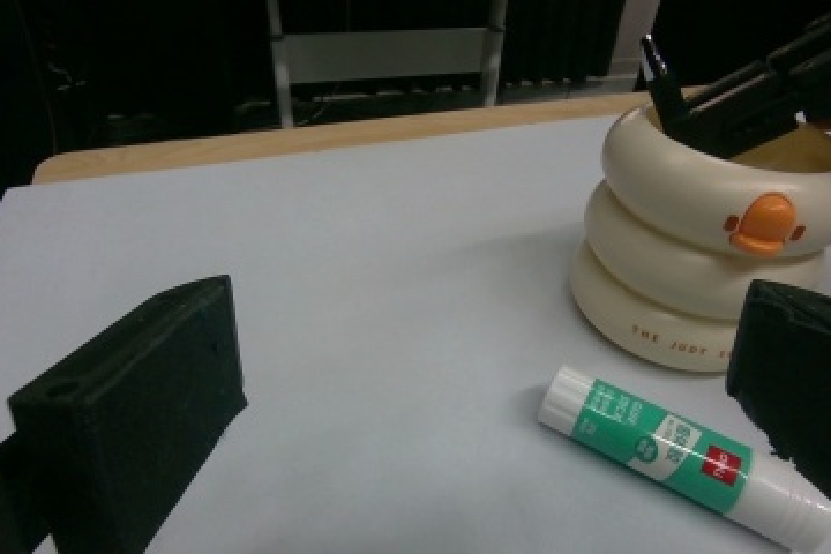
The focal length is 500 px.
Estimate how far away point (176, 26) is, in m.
1.437
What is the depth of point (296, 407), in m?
0.205
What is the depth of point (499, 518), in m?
0.174
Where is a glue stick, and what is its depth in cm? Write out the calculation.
Location: (746, 485)
Opposite edges: (674, 488), (704, 428)
Apparent span = √((704 - 674)² + (488 - 428)²) = 67 px
Actual span ≈ 2.4 cm
Depth = focal length × actual span / apparent span = 500 × 2.4 / 67 = 17.9 cm
